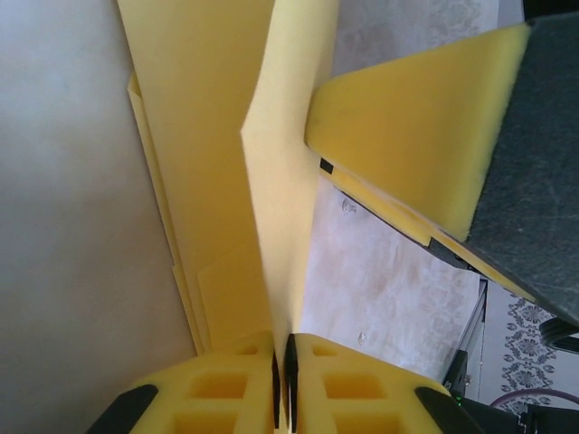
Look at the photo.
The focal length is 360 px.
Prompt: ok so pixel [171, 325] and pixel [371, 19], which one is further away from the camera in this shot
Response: pixel [371, 19]

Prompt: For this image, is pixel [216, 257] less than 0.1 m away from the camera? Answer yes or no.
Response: yes

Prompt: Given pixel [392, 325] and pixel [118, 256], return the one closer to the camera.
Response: pixel [118, 256]

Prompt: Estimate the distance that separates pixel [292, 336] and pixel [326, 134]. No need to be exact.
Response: 0.05 m

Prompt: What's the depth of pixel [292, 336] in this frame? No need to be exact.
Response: 0.09 m

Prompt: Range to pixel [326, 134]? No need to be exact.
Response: 0.08 m

